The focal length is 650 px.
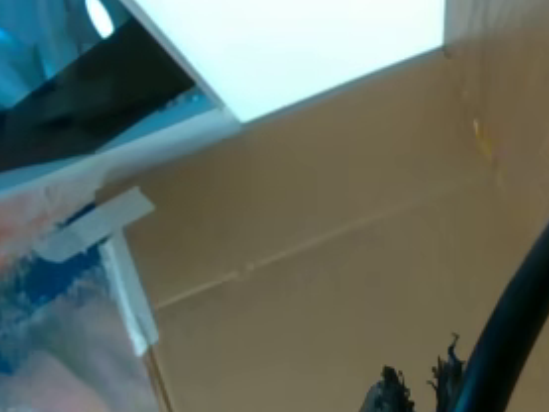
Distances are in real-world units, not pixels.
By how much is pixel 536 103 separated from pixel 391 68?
0.404 m

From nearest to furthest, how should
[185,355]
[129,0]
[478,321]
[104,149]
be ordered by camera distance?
[129,0]
[478,321]
[185,355]
[104,149]

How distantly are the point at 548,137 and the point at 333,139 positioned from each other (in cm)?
42.3

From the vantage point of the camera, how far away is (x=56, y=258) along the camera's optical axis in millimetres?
1080

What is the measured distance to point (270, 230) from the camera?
3.302 ft

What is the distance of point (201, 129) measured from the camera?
106.3 cm

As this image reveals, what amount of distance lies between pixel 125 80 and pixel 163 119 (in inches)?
4.85

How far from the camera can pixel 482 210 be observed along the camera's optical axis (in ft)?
3.070

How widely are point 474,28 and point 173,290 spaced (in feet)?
1.928

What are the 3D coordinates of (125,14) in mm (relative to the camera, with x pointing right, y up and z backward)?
(-172, 231, -817)

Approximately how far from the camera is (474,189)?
944mm

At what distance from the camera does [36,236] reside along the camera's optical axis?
3.588 ft

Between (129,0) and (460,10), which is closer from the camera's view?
(129,0)

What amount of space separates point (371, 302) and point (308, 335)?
106mm

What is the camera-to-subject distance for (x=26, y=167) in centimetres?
111.9

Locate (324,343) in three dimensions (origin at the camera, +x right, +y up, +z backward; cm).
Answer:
(7.7, -20.2, -95.6)

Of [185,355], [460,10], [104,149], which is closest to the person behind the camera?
[460,10]

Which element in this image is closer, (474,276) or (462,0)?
(462,0)

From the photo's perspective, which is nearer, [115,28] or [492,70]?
[492,70]

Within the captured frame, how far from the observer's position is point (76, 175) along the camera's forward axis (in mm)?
1098

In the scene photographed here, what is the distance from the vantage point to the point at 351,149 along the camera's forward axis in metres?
0.999

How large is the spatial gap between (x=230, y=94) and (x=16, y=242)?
41.7cm

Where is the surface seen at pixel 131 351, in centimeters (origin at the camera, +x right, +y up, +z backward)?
(-20.4, -21.7, -102.6)
